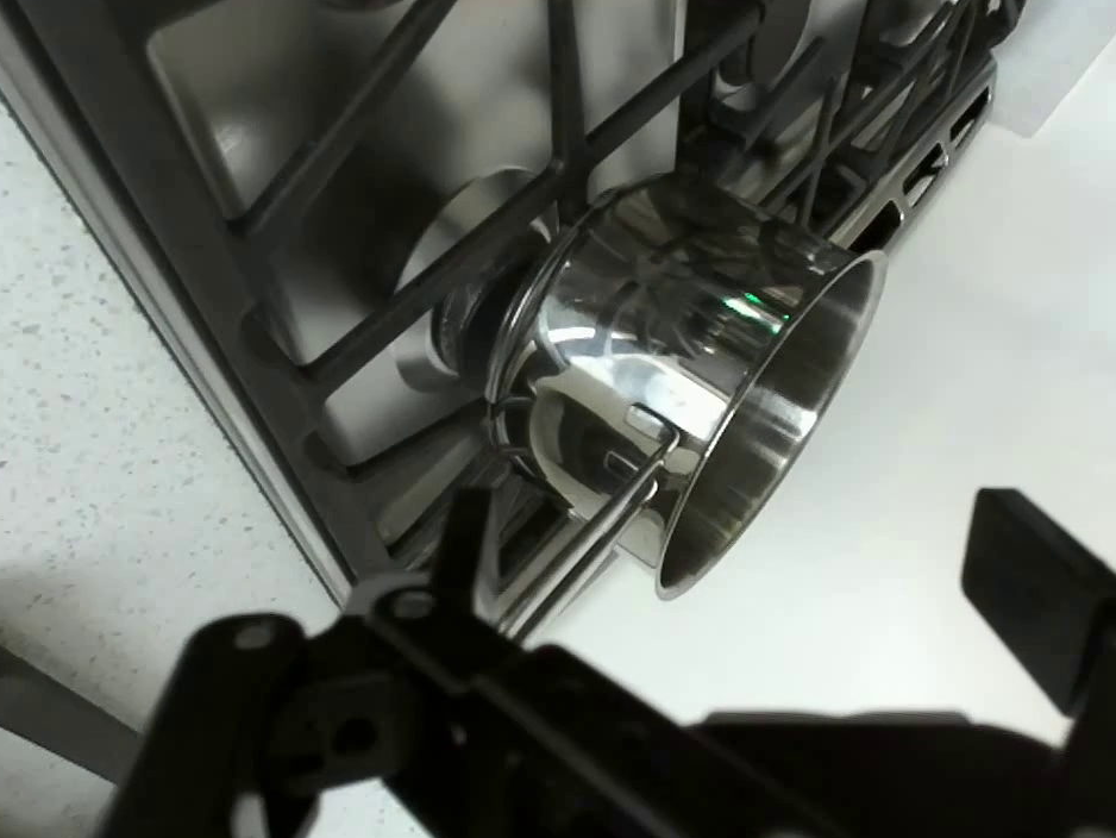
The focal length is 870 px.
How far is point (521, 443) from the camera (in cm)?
37.7
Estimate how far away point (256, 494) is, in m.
0.36
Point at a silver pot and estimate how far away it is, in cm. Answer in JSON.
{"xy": [679, 337], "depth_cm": 33.1}
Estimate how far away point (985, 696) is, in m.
0.59
